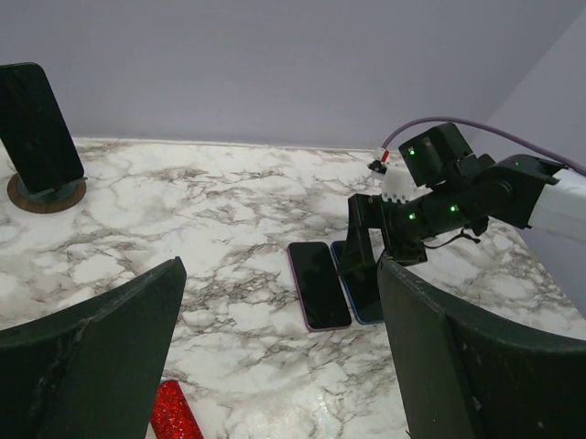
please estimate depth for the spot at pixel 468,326 In camera coordinates, the spot at pixel 468,326 has a depth of 0.078 meters.
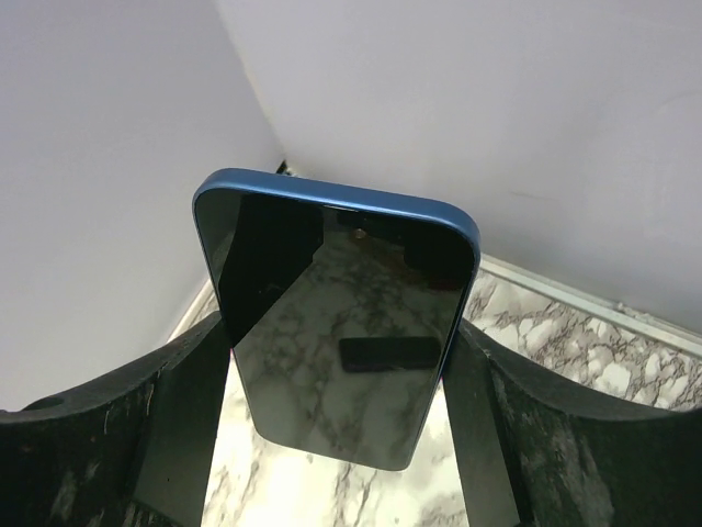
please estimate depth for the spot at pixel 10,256 In camera coordinates, the spot at pixel 10,256 has a depth of 0.264 meters.
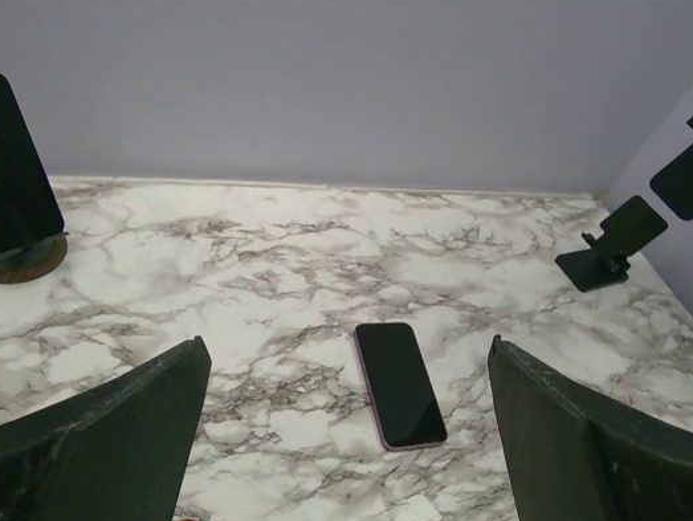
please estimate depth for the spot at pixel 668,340 In camera coordinates, the spot at pixel 668,340 has a depth of 0.724 meters.
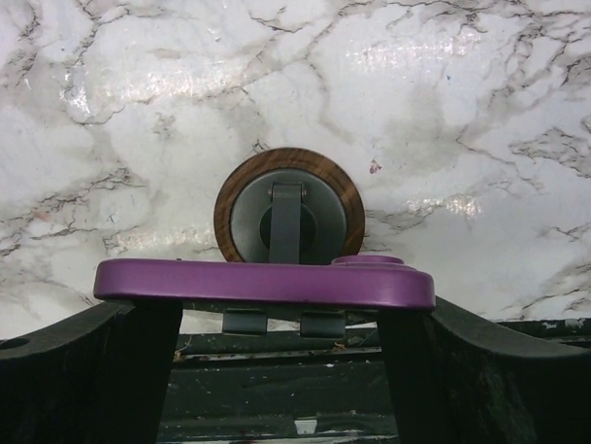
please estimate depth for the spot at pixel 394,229 In camera coordinates, the spot at pixel 394,229 has a depth of 0.241 meters.
